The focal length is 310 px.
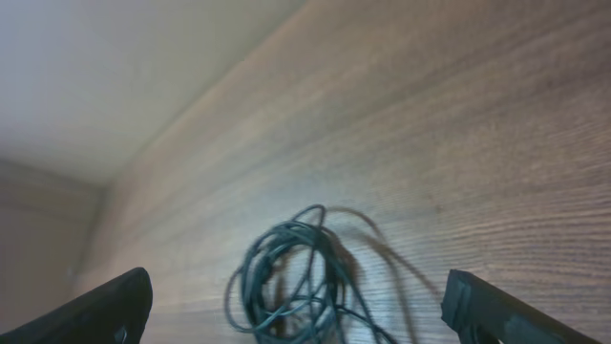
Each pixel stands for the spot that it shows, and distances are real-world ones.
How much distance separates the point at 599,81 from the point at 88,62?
0.666m

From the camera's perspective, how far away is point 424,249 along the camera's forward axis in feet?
0.663

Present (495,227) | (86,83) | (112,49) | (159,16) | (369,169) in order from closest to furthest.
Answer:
(495,227), (369,169), (159,16), (112,49), (86,83)

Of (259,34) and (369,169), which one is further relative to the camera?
(259,34)

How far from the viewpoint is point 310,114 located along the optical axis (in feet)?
1.103

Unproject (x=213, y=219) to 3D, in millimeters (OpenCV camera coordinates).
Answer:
(-118, 63, 409)

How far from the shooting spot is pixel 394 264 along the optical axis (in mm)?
213

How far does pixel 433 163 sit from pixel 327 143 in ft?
0.360

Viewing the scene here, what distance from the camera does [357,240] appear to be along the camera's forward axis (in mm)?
241

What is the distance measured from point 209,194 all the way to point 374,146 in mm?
269

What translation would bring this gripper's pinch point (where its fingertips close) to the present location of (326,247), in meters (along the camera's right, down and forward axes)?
(0.020, 0.027, 0.157)

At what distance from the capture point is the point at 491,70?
0.210m

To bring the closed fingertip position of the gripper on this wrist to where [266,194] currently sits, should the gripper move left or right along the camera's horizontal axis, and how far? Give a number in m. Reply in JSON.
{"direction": "left", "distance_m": 0.039}

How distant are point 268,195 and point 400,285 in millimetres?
177

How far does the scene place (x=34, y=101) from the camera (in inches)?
24.45

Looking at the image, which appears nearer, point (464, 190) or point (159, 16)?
point (464, 190)

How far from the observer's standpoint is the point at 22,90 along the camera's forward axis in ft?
1.949

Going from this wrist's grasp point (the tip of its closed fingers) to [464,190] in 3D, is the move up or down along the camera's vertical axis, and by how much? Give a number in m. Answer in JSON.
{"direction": "up", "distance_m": 0.023}

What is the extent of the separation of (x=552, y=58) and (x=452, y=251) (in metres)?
0.131

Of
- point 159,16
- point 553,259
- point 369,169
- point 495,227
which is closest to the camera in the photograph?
point 553,259

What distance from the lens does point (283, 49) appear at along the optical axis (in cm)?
43.0

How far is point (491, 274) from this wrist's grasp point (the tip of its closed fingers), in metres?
0.132

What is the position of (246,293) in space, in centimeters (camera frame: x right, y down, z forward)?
(-5.2, 11.4, 28.9)

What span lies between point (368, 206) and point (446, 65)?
0.124 m

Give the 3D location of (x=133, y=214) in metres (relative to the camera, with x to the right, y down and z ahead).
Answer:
(-0.360, 0.092, 0.656)

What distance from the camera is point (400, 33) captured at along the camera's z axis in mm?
281

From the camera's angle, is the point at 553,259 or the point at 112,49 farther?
the point at 112,49
